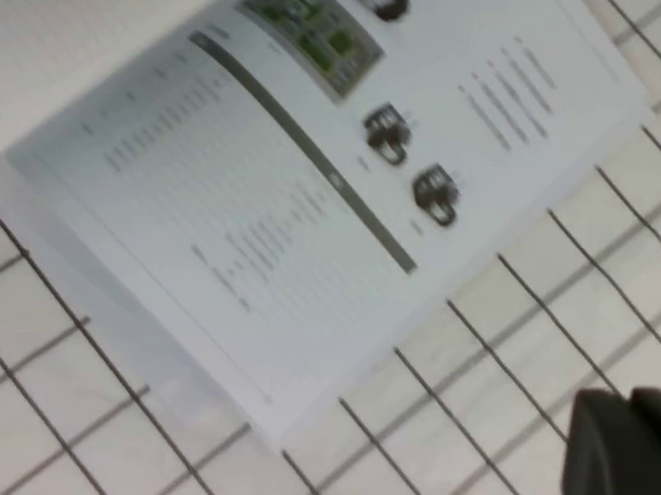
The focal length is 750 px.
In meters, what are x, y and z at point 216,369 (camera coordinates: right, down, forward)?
(-0.056, 0.061, 0.371)

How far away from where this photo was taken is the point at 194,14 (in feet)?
1.367

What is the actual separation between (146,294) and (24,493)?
113mm

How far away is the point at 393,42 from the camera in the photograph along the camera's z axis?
0.407 m

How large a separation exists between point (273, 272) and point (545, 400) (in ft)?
0.544

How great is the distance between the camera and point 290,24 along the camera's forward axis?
40.1cm

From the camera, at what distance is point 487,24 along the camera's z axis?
1.380 ft

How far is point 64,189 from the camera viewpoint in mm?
368

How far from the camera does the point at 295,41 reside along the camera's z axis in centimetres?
39.8

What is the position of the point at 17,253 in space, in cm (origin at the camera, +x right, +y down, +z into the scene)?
(-16.0, 0.3, 38.6)

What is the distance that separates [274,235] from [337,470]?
12.6 cm

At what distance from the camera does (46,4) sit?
0.385 m

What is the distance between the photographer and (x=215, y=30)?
40.7cm

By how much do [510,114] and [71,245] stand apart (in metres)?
0.247

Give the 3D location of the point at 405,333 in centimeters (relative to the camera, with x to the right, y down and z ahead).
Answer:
(4.1, 4.7, 40.7)

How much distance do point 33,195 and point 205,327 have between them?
0.112 metres

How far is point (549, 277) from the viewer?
42.7cm

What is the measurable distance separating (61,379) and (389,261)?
0.178 meters
